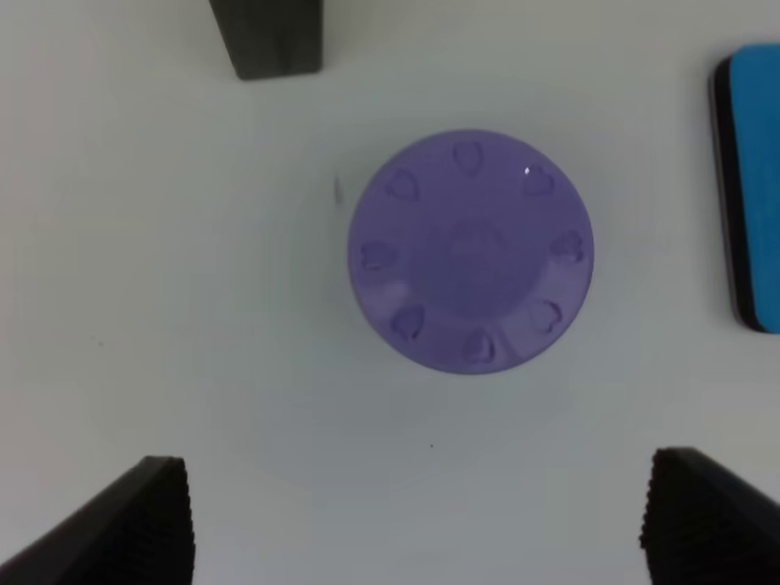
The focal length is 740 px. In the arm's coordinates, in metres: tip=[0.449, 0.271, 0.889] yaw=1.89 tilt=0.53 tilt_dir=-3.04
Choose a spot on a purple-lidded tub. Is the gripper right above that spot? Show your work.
Purple-lidded tub: at (469, 250)
Spot straight below the gripper: (356, 424)
Offset right in the image: about 0.031 m
Offset up in the image: about 0.054 m
Image right, in the arm's axes = (cos(yaw), sin(yaw)) = (cos(1.89), sin(1.89)) = (-0.314, 0.949)
Image up, in the arm's axes = (-sin(yaw), cos(yaw)) = (-0.949, -0.314)
Move = offset right * image right + offset up * image up = 0.031 * (-0.314, 0.949) + 0.054 * (-0.949, -0.314) = (-0.061, 0.012) m
Target = tip + move = (0.449, 0.271) + (-0.061, 0.012) = (0.388, 0.283) m
Distance to move = sqrt((-0.061)^2 + 0.012^2) = 0.062 m
Lined up (within 0.02 m)? 0.062 >= 0.02, so no
